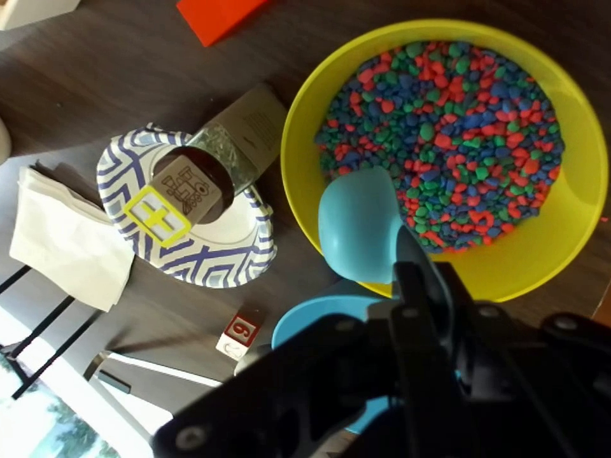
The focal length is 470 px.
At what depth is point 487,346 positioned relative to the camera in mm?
108

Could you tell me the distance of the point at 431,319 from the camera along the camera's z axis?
0.401 ft

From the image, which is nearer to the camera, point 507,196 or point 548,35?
point 548,35

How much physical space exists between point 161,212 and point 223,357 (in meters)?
0.37

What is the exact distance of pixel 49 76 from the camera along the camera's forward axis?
41.3 cm

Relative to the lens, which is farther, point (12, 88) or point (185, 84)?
point (12, 88)

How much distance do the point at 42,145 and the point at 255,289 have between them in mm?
246

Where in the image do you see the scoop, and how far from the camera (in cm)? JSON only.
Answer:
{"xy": [359, 222], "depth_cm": 20.0}

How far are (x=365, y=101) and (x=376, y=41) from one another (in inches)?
1.95

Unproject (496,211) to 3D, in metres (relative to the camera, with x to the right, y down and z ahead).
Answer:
(0.124, -0.011, 0.294)

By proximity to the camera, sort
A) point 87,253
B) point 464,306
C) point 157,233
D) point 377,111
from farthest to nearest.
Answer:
1. point 87,253
2. point 377,111
3. point 157,233
4. point 464,306

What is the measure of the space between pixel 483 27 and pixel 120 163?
11.21 inches

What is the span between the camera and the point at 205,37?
298mm

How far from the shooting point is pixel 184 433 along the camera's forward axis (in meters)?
0.09

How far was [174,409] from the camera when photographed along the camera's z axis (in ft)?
2.32

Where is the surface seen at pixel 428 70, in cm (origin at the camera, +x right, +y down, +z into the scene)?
(6.8, -8.7, 25.3)

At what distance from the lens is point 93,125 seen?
42.8cm

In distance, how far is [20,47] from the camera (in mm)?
408
